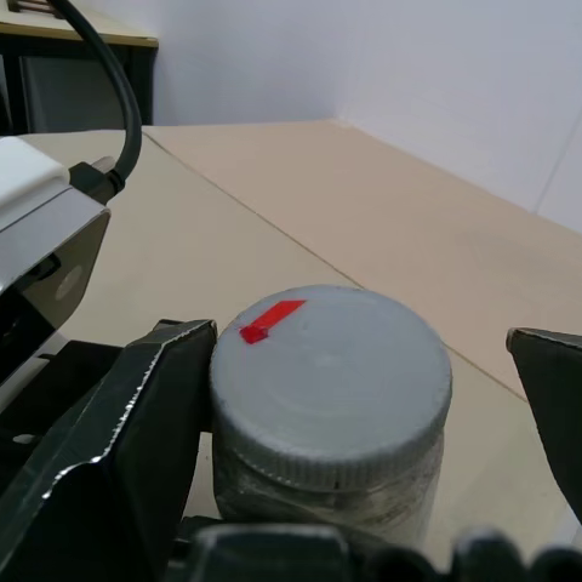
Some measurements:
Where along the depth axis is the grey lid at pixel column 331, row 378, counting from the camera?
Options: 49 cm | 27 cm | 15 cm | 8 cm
8 cm
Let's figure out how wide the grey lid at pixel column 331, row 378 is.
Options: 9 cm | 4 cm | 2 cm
4 cm
